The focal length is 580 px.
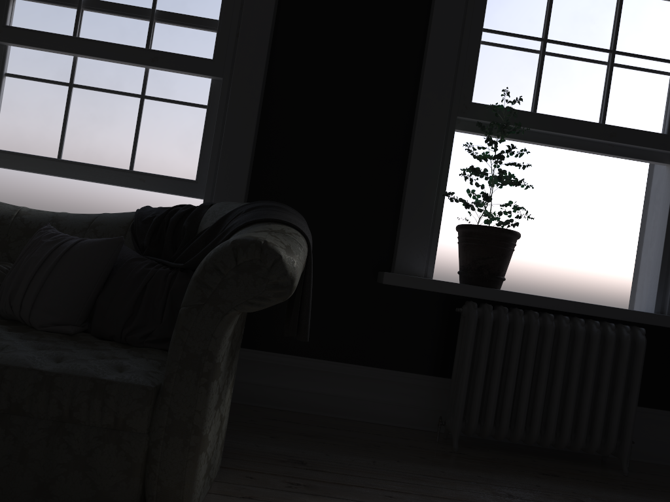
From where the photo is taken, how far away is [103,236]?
2811 mm

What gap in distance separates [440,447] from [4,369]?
222 cm

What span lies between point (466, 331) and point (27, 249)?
2238mm

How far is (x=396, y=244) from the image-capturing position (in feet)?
11.4

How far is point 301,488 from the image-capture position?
230 cm

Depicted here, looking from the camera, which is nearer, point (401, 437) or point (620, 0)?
point (401, 437)

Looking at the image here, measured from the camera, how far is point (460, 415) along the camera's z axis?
317 centimetres

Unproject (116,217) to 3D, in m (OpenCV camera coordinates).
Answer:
(-1.10, -0.23, 2.91)

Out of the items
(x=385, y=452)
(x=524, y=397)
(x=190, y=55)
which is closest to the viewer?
(x=385, y=452)

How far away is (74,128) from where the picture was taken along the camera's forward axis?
11.4 ft

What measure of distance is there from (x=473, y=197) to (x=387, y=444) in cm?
154

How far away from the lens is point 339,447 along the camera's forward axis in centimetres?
291

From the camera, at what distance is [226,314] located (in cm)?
185

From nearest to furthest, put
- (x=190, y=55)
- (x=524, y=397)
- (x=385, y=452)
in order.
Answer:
(x=385, y=452)
(x=524, y=397)
(x=190, y=55)

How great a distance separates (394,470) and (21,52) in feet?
10.4

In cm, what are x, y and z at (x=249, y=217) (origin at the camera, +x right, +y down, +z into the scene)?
(-34, -18, 229)

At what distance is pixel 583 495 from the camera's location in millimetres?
2743

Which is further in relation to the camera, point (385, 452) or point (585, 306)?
point (585, 306)

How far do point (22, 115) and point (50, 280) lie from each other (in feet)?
5.17

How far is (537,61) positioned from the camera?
352cm

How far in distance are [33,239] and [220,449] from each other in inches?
51.0

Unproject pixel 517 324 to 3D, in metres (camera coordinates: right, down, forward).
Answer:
(1.01, 0.34, 3.20)

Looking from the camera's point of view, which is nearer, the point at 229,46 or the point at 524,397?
the point at 524,397
